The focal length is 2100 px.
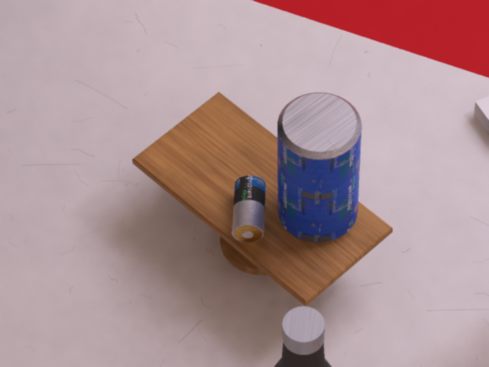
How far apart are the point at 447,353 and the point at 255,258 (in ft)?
0.590

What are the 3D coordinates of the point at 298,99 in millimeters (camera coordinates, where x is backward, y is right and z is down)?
(-1650, 42, -66)

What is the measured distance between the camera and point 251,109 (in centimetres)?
189.3

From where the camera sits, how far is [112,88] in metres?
1.910

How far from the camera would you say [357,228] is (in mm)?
1726

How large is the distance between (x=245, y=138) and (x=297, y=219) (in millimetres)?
119

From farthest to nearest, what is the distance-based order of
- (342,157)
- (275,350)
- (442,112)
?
(442,112) → (275,350) → (342,157)

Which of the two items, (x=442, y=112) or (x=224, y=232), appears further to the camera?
(x=442, y=112)

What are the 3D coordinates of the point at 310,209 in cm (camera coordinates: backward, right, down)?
(-167.6, 5.3, 2.0)

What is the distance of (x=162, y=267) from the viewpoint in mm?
1793

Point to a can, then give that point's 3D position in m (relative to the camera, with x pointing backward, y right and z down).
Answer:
(318, 167), at (-1.629, 0.058, -0.013)

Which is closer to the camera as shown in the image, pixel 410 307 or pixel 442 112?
pixel 410 307

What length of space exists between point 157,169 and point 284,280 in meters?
0.154

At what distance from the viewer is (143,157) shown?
69.79 inches

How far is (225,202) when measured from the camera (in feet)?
5.718

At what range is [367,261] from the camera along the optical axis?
70.58 inches

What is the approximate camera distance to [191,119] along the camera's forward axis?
1.795 meters

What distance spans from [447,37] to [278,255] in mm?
1348
